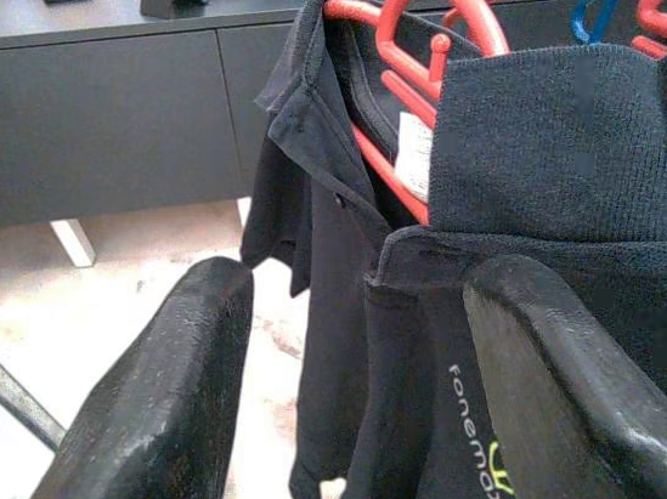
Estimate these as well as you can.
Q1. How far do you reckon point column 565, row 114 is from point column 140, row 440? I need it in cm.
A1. approximately 10.6 centimetres

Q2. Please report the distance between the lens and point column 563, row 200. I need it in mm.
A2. approximately 113 millimetres

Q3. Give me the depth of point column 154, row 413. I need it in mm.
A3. approximately 57 millimetres

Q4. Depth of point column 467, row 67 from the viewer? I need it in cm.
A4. approximately 11.6 centimetres

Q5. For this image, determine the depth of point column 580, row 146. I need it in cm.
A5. approximately 10.9 centimetres

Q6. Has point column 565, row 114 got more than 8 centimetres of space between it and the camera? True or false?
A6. true

